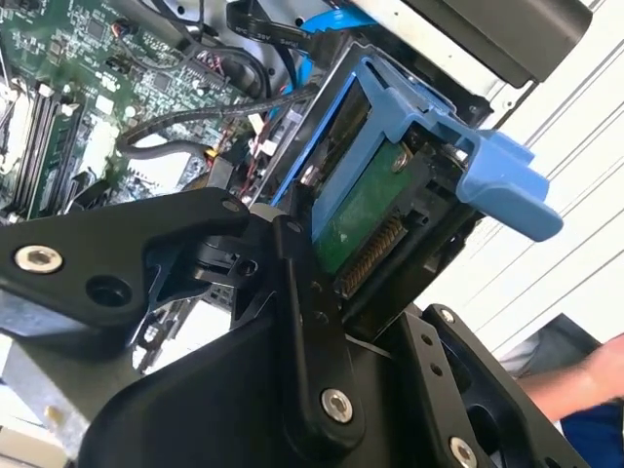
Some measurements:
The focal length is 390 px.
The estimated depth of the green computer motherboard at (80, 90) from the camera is 12.8 inches.
